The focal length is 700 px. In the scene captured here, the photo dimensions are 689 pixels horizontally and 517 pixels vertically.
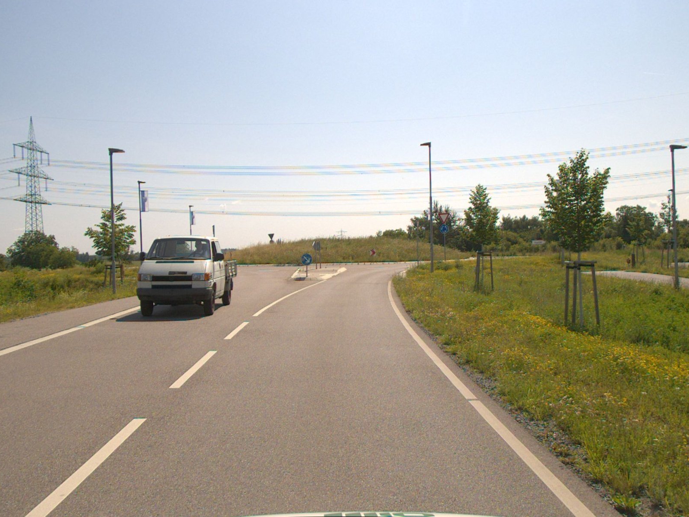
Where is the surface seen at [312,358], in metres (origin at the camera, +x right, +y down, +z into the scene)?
(-0.46, 1.39, 10.17)

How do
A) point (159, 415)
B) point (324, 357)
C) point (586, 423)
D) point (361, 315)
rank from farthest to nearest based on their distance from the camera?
point (361, 315)
point (324, 357)
point (159, 415)
point (586, 423)

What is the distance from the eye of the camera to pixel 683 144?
25.6m

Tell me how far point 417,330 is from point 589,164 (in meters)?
5.90

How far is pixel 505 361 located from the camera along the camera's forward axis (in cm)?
832

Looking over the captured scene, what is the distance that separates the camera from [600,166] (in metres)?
15.6

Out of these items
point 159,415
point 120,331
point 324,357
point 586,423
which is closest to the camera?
point 586,423

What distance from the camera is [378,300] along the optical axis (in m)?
21.7

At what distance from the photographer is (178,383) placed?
8207mm

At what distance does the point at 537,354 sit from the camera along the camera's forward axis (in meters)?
9.55

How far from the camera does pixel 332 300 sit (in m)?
21.8

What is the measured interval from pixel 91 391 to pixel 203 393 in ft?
4.24

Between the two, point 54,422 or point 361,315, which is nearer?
point 54,422

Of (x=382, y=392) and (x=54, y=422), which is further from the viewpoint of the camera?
(x=382, y=392)

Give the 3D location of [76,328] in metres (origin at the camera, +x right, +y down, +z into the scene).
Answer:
(-5.60, 1.39, 14.53)

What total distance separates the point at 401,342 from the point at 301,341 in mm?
1787

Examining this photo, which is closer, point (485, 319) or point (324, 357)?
point (324, 357)

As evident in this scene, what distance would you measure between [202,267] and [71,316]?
3611 mm

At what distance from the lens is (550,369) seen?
319 inches

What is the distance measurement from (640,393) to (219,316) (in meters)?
11.2

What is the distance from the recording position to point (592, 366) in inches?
328

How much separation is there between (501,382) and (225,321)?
28.0 feet

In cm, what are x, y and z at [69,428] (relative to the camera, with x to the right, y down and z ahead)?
(-243, 143, 616)
